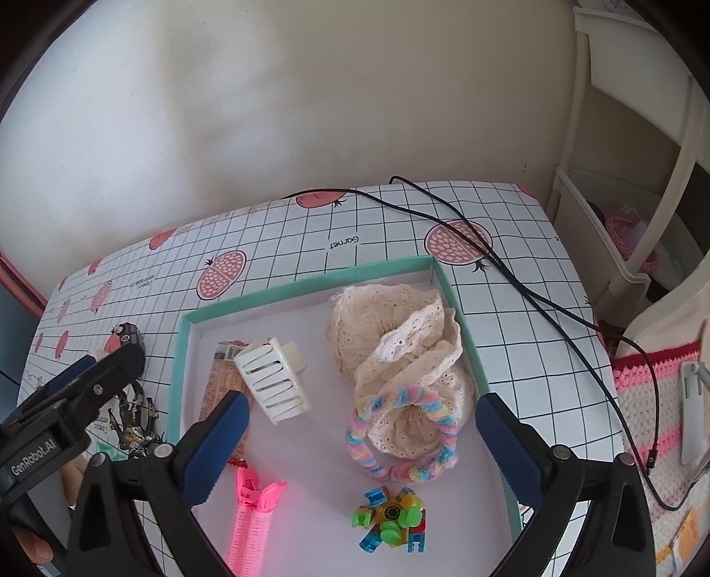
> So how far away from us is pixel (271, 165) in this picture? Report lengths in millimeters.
359 mm
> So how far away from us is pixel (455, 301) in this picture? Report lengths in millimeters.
179 mm
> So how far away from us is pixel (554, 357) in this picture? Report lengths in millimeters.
175 mm
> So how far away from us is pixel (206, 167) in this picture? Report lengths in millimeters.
350 mm
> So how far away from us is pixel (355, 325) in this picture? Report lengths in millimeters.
173 mm
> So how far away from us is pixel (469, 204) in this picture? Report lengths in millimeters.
277 mm
